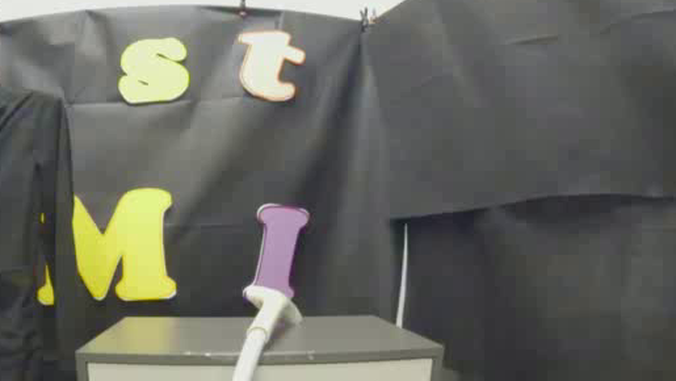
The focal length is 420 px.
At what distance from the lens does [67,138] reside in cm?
67.7

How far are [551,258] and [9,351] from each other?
0.947m

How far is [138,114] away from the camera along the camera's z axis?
1043 mm

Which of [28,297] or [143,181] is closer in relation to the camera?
[28,297]

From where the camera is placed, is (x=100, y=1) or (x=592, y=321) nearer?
(x=592, y=321)

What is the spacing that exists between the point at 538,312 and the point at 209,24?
48.02 inches

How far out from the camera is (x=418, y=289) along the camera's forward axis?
106.5 centimetres

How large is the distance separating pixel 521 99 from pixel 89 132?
1.036 metres

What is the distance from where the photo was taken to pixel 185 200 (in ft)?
3.337

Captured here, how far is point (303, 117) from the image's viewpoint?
1.179 m

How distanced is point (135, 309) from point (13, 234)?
480mm

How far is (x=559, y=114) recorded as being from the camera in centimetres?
71.3

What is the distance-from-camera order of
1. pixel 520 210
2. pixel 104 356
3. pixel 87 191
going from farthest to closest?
pixel 87 191 > pixel 520 210 > pixel 104 356

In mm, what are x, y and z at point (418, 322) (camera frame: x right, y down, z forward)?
(220, 377, 1043)

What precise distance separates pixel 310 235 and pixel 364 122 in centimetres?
40.4

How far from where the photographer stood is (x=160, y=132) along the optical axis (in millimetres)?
1049

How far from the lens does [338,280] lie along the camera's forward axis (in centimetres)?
108.8

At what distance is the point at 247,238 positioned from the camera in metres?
1.053

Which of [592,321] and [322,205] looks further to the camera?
[322,205]

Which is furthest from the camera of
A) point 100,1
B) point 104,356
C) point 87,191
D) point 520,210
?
point 100,1

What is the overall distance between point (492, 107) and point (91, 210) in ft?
3.228

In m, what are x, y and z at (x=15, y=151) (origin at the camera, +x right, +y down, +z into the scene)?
(-0.528, -0.114, 0.568)

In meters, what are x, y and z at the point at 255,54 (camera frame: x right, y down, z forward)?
(-0.212, -0.470, 1.179)
